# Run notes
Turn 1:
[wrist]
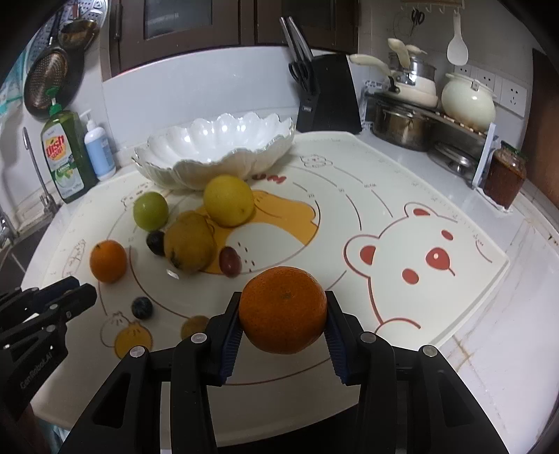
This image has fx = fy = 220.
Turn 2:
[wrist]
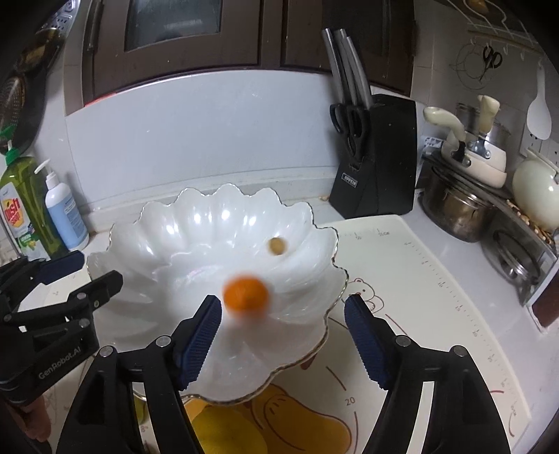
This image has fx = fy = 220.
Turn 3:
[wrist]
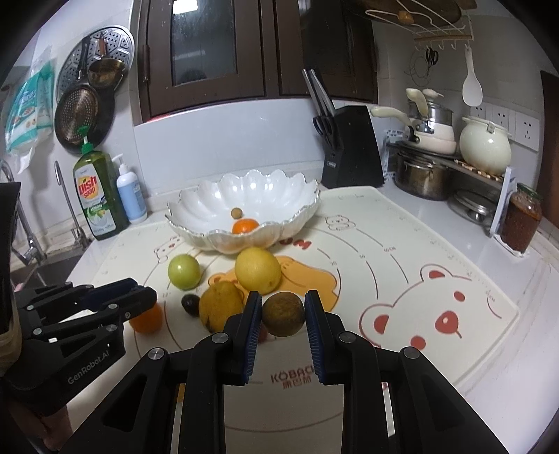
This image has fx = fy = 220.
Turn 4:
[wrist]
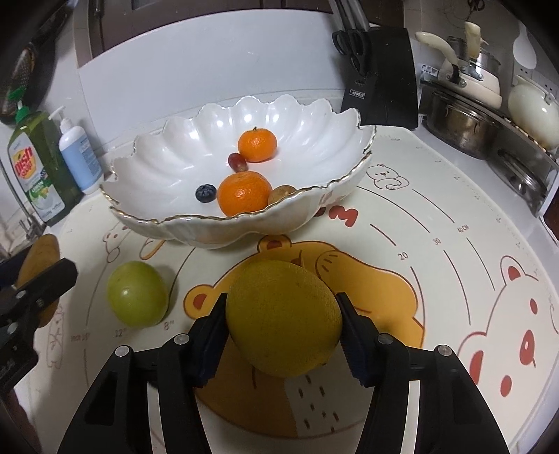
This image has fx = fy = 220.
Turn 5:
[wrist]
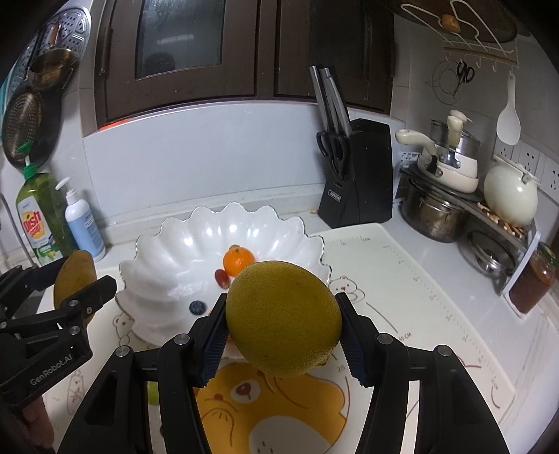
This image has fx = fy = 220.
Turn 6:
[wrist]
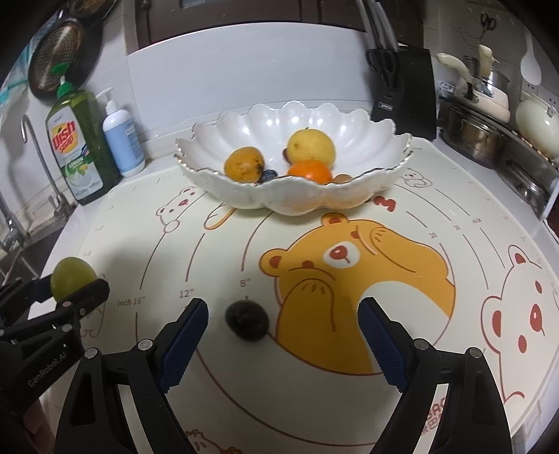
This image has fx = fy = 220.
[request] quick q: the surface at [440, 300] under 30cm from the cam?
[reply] Yes.
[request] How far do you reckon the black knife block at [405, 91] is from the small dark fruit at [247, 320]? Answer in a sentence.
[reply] The Euclidean distance from the black knife block at [405, 91] to the small dark fruit at [247, 320] measures 46.3cm.
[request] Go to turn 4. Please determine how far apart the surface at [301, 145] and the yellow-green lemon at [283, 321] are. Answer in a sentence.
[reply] distance from the surface at [301, 145] to the yellow-green lemon at [283, 321] is roughly 24.6cm
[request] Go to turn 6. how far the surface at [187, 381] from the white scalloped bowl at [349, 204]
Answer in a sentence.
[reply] The segment joining the surface at [187, 381] and the white scalloped bowl at [349, 204] has a length of 18.4cm.
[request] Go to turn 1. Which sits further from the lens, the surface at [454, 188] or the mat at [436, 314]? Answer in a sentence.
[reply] Of the mat at [436, 314] and the surface at [454, 188], the one sitting further away is the surface at [454, 188].
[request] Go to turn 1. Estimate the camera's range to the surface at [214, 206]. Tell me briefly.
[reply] The surface at [214, 206] is at a depth of 21.3cm.
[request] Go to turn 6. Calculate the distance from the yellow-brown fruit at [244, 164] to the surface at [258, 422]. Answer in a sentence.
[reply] Measured in 3D, the distance from the yellow-brown fruit at [244, 164] to the surface at [258, 422] is 22.4cm.
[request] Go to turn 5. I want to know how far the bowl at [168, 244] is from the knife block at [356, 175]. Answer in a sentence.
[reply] The real-world distance between the bowl at [168, 244] and the knife block at [356, 175] is approximately 35.6cm.
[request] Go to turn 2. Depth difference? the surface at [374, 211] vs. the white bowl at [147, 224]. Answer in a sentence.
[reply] The surface at [374, 211] is more remote from the camera than the white bowl at [147, 224] by 10.0cm.
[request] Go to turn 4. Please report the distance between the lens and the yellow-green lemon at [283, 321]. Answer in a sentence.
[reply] The image puts the yellow-green lemon at [283, 321] at a depth of 8.0cm.
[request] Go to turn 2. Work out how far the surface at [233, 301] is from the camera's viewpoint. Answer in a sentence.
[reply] The camera's distance to the surface at [233, 301] comes out to 22.9cm.
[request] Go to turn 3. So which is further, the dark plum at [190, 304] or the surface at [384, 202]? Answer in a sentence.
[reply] Between the dark plum at [190, 304] and the surface at [384, 202], the more distant from the lens is the surface at [384, 202].
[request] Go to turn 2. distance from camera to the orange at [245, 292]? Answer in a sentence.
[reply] In camera coordinates, the orange at [245, 292] has a depth of 24.0cm.
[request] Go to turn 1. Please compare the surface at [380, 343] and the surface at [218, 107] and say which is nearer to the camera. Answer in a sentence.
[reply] Checking the surface at [380, 343] against the surface at [218, 107], the one with less depth is the surface at [380, 343].
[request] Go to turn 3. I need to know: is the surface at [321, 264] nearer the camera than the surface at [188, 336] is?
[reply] No.
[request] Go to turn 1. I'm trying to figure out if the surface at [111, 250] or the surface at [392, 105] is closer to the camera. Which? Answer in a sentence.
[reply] From the camera's viewpoint, the closer of the surface at [111, 250] and the surface at [392, 105] is the surface at [111, 250].
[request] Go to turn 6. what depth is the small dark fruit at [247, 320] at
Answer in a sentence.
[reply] The camera is separated from the small dark fruit at [247, 320] by 12.2cm.
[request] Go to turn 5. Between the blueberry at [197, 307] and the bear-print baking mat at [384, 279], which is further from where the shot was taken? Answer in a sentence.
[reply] Comparing the blueberry at [197, 307] and the bear-print baking mat at [384, 279], the more distant object is the bear-print baking mat.
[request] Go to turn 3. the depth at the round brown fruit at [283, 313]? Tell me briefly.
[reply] The depth of the round brown fruit at [283, 313] is 10.6cm.
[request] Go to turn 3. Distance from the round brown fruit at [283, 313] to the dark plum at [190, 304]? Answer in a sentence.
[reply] The straight-line distance between the dark plum at [190, 304] and the round brown fruit at [283, 313] is 16.5cm.
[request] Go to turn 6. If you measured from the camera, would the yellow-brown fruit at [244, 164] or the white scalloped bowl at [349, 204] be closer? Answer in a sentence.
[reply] Comparing the yellow-brown fruit at [244, 164] with the white scalloped bowl at [349, 204], the nearer to the camera is the white scalloped bowl.
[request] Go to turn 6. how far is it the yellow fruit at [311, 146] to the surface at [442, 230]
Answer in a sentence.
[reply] The actual distance between the yellow fruit at [311, 146] and the surface at [442, 230] is close to 17.4cm.
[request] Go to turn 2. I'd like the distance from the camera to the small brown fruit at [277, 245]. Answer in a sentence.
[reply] The distance between the lens and the small brown fruit at [277, 245] is 27.7cm.
